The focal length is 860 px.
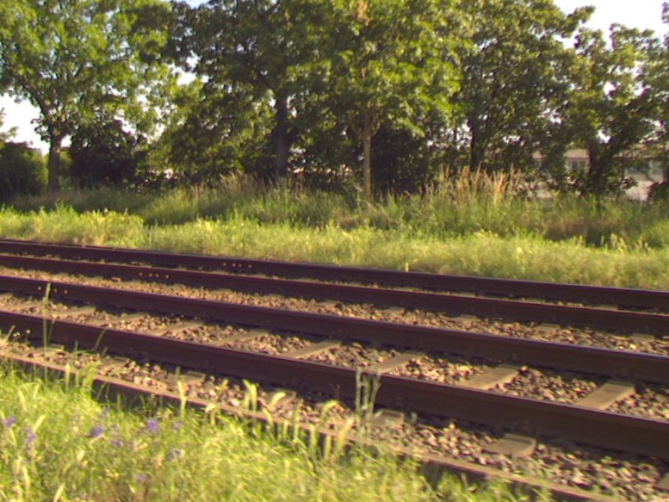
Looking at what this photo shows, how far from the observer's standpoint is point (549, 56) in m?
25.1

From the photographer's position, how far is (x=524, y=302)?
8.67 m

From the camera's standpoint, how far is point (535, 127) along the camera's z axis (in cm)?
2646

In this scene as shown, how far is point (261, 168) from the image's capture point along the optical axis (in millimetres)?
29096

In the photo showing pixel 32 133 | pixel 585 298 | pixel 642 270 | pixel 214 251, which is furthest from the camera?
pixel 32 133

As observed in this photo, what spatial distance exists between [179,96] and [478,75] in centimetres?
1708

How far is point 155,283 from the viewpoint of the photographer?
387 inches

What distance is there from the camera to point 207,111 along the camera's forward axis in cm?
3476

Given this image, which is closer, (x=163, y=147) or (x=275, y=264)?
(x=275, y=264)

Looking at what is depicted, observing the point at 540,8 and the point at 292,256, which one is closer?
the point at 292,256

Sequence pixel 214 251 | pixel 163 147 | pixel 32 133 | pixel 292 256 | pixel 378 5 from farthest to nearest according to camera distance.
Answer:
1. pixel 163 147
2. pixel 32 133
3. pixel 378 5
4. pixel 214 251
5. pixel 292 256

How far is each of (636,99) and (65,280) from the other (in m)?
20.6

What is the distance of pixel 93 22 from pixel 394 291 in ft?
92.0

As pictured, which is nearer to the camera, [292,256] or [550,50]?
[292,256]

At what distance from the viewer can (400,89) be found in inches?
734

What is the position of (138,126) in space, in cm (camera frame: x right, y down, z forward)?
(-1030, -626, 4381)

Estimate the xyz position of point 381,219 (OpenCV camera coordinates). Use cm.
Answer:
(102, -70, 1978)

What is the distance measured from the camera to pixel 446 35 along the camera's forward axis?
23.5m

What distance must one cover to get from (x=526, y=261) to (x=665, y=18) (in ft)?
47.3

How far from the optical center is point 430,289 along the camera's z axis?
31.4ft

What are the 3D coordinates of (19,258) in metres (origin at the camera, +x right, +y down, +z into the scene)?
(-5.09, 0.16, 13.43)

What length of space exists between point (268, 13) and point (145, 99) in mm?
14074

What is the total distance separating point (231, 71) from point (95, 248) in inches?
679
